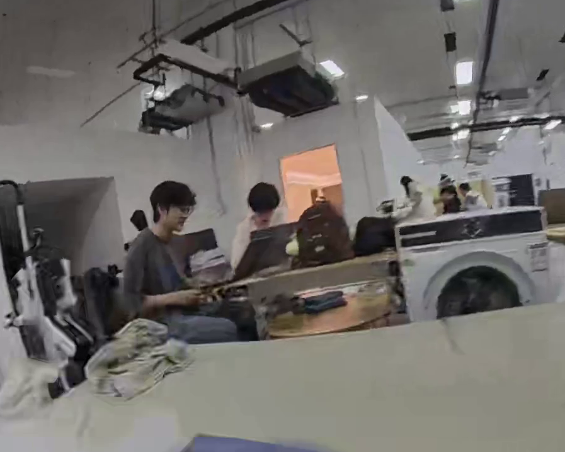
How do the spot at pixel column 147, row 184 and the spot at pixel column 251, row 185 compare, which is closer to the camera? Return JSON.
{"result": "spot at pixel column 147, row 184"}
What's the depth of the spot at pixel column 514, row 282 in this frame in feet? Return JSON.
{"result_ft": 3.7}
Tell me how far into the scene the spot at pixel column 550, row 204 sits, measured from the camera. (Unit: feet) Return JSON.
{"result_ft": 4.4}
